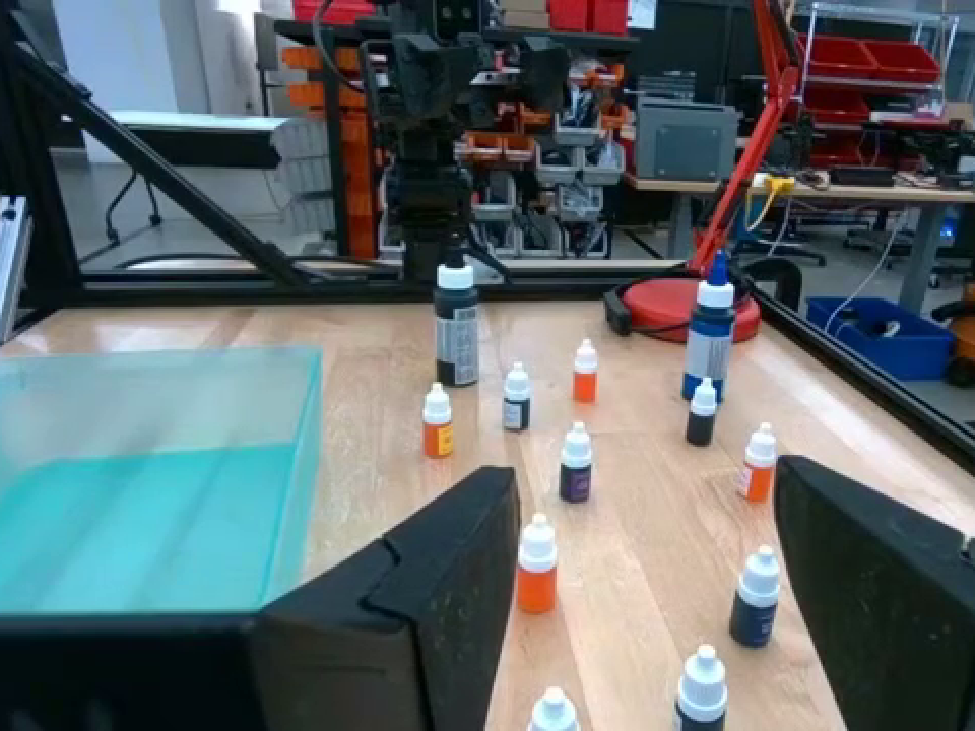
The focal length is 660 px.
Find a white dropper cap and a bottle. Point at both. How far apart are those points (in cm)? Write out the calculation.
White dropper cap: at (539, 535), depth ~ 30.4 cm
Bottle: at (760, 577), depth ~ 28.9 cm
Offset in the image plane ~ 10.0 cm
Depth offset = 30.4 - 28.9 = 1.5 cm
Straight-line distance = sqrt(offset in the image plane**2 + depth offset**2) = sqrt(10.0**2 + 1.5**2) = 10.1 cm
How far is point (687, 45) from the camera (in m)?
3.85
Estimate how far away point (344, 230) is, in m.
2.70
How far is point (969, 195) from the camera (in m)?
2.50
